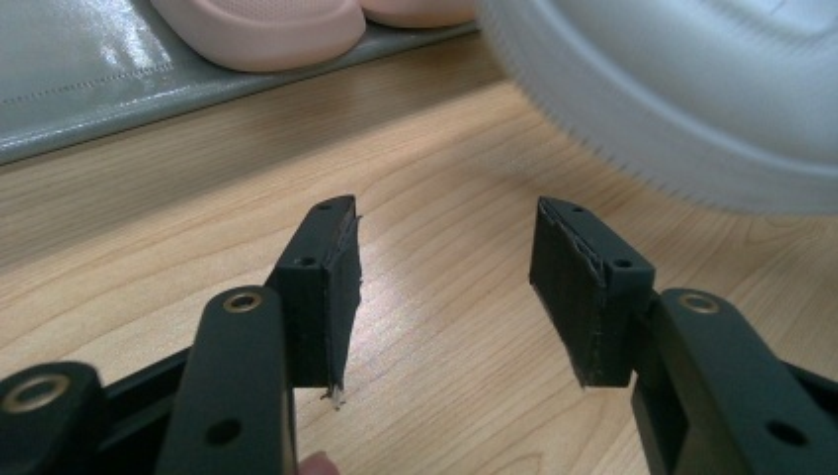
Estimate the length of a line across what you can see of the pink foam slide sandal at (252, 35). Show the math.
True size ≈ 8.0 cm
Endpoints: (180, 35), (360, 35)
Size in pixels = 360 - 180 = 180 px
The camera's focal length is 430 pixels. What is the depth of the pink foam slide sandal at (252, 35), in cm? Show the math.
Distance = focal length · true size / size in pixels = 430 · 8.0 / 180 = 19.1 cm
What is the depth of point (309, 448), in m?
0.135
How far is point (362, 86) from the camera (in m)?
0.226
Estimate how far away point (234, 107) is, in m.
0.198
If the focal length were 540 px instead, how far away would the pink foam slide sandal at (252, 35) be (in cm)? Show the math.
Distance = focal length · true size / size in pixels = 540 · 8.0 / 180 = 24.0 cm
